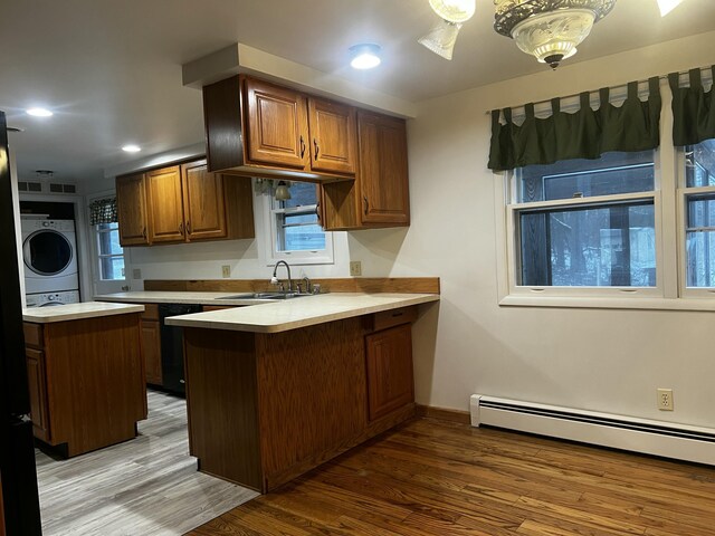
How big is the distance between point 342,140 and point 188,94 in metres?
1.01

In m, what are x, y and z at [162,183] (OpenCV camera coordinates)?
(-1.90, -0.82, 5.03)

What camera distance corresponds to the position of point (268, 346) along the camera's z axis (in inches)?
103

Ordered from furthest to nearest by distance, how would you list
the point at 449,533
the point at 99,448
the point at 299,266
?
the point at 299,266, the point at 99,448, the point at 449,533

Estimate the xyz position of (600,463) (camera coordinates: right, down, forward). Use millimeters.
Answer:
(1310, 1057, 2783)

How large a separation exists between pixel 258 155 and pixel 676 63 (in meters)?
2.27

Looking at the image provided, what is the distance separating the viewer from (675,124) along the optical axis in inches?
107

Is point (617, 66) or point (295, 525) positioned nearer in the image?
point (295, 525)

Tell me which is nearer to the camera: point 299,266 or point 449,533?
point 449,533

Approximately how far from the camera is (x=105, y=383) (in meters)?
3.34

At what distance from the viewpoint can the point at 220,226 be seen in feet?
14.9

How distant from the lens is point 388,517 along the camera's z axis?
2.31 meters

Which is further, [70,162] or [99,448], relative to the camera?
[70,162]

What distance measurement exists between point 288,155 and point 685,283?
7.44 ft

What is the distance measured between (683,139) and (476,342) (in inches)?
66.2

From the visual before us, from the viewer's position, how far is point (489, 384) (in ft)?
11.3

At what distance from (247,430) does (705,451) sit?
236 cm

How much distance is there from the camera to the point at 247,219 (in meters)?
4.64

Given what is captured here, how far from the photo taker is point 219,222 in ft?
14.9

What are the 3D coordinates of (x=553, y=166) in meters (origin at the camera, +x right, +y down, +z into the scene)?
(1.23, -0.63, 3.23)

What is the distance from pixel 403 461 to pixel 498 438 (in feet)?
2.28

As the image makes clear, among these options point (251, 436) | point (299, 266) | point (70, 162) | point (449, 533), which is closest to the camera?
point (449, 533)

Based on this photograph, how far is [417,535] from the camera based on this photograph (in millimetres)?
2156
